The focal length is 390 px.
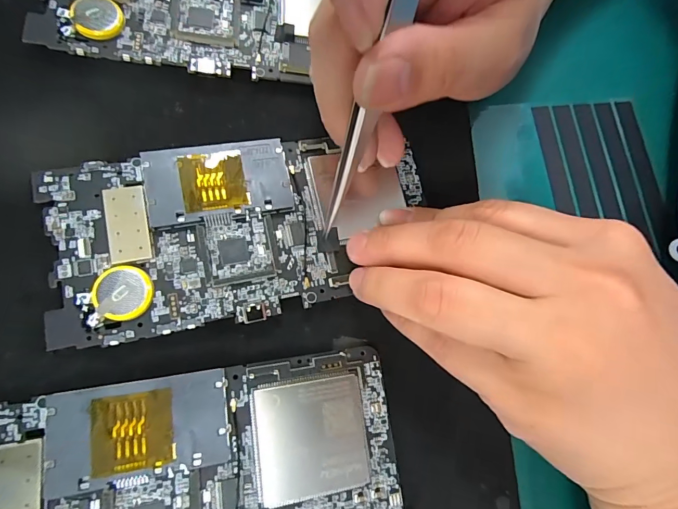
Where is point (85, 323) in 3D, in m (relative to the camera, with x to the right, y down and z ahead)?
(-0.092, 0.025, 0.142)

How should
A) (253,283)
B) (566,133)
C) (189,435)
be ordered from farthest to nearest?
(566,133), (253,283), (189,435)

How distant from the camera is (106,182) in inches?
6.14

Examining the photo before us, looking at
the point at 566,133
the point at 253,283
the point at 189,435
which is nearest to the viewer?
the point at 189,435

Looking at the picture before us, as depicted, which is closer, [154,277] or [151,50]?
[154,277]

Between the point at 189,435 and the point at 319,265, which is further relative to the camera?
the point at 319,265

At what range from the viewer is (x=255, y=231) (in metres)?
0.17

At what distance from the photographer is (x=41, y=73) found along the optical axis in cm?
16.8

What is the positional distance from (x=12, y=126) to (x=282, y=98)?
0.11 metres

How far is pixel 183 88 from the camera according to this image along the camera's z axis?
17.8 centimetres

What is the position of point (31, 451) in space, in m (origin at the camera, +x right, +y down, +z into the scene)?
(-0.099, 0.064, 0.127)

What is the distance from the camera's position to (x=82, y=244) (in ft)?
0.49

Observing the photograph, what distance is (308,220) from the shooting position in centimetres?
17.0

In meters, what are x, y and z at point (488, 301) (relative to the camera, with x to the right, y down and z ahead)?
(0.044, 0.014, 0.116)

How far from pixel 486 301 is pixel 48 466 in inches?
5.82

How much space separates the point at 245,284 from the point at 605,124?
0.696 ft

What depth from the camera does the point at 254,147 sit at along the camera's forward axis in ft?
0.55

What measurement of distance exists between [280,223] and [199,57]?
86 mm

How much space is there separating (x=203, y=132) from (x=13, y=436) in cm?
13.2

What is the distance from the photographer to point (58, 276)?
144 mm

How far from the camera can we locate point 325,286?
6.51 inches

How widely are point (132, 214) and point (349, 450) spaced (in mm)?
123

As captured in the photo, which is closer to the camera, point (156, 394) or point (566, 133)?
point (156, 394)
